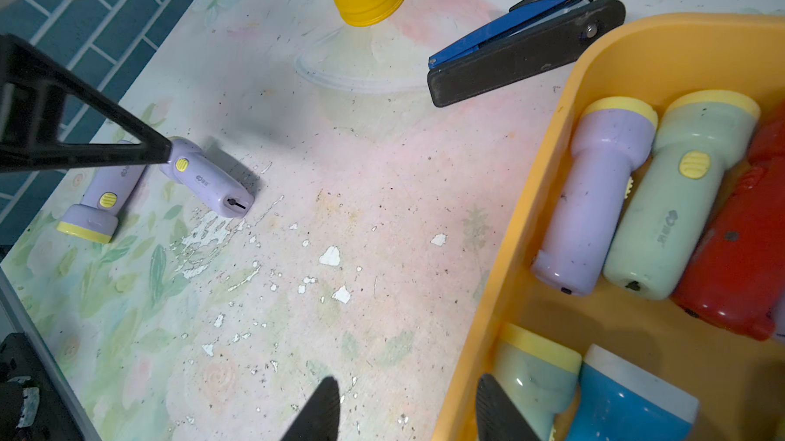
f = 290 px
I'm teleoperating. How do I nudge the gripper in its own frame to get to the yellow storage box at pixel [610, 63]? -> 13.1 centimetres to the right / 8.8 centimetres up / 14.5 centimetres forward
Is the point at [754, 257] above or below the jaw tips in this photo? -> above
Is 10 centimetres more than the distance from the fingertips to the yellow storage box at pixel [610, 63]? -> no
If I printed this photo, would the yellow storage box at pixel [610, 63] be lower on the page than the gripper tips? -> no
